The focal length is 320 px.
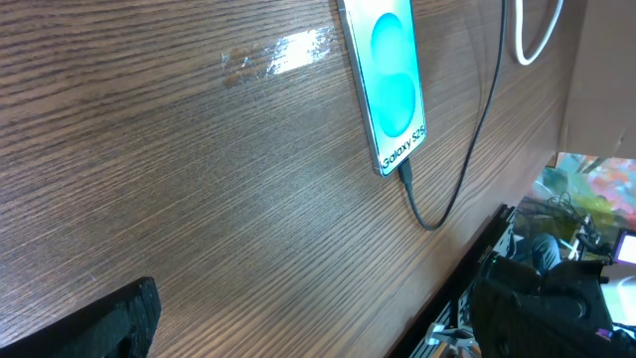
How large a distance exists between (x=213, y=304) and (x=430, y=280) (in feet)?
1.019

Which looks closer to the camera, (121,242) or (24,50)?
(24,50)

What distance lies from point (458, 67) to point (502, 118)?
179 millimetres

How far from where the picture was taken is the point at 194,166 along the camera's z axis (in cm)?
16.0

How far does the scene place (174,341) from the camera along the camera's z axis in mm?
175

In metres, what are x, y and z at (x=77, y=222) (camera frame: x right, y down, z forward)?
(-0.099, 0.017, 0.130)

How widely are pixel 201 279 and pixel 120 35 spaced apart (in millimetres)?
125

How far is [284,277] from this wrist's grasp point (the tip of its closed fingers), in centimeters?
13.5

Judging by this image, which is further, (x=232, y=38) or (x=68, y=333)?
(x=232, y=38)

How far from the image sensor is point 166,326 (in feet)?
0.556

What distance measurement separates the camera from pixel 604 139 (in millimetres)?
729

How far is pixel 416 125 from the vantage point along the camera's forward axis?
0.287m

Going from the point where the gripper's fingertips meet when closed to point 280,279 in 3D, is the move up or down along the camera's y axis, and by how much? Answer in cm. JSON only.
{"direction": "down", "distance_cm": 3.5}

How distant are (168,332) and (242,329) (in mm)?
51

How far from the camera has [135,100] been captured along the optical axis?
13.5 centimetres

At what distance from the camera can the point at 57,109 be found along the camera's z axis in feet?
0.387

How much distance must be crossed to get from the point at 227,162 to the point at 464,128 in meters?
0.306

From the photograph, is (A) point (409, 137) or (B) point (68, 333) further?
(A) point (409, 137)

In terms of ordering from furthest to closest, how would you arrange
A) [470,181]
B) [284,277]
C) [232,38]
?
[470,181] > [284,277] > [232,38]

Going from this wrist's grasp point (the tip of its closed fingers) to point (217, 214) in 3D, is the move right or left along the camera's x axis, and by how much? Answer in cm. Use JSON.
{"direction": "left", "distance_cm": 5.4}

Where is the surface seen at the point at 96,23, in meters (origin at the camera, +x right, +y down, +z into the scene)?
(-0.084, -0.059, 0.120)

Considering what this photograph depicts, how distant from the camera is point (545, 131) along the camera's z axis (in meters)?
0.666

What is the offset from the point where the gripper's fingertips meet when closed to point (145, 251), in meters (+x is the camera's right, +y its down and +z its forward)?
(-0.082, 0.000, 0.057)

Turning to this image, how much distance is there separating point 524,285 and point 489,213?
128 mm

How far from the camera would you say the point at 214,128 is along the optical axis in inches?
6.39

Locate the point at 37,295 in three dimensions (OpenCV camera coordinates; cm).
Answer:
(-11.2, 4.6, 12.7)

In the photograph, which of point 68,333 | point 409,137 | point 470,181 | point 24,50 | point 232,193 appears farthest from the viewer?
point 470,181
